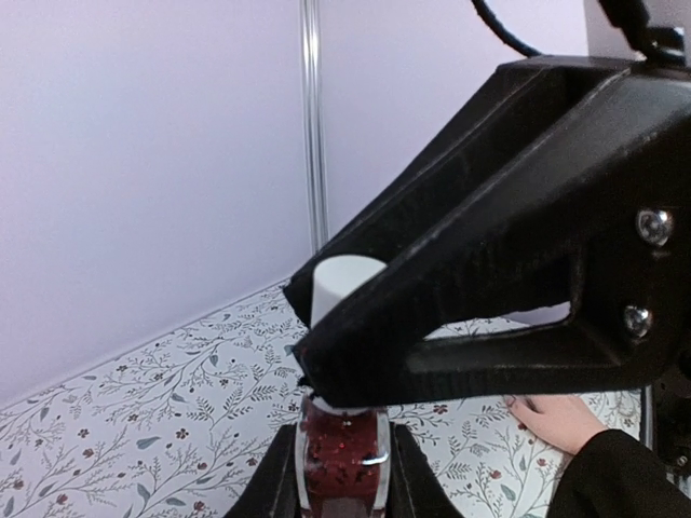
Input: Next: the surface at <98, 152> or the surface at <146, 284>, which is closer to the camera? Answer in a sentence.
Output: The surface at <98, 152> is closer to the camera.
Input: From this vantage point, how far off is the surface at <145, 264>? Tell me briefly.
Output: Maybe 56.7 cm.
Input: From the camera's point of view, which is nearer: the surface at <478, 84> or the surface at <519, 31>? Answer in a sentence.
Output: The surface at <519, 31> is nearer.
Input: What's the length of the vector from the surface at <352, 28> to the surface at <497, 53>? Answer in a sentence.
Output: I'd say 31.7 cm.
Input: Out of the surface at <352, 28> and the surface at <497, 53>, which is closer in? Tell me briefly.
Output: Going with the surface at <497, 53>.
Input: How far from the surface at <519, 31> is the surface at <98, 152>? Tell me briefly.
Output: Best guess: 70.1 cm.
